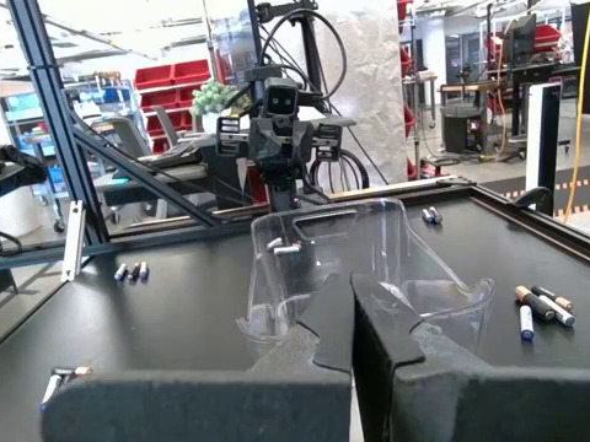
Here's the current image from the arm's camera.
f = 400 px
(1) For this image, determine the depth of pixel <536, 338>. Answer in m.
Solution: Looks like 0.35m.
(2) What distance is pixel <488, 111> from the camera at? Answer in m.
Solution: That's 3.81m.
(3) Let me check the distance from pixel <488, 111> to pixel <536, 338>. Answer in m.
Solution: That's roughly 4.02m.
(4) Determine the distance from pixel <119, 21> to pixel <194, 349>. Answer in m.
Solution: Straight line: 3.78m.
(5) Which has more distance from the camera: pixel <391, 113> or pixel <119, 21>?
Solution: Looks like pixel <119, 21>.
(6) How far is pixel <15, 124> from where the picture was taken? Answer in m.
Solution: The depth is 3.51m.
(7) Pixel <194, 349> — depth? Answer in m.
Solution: Approximately 0.40m.
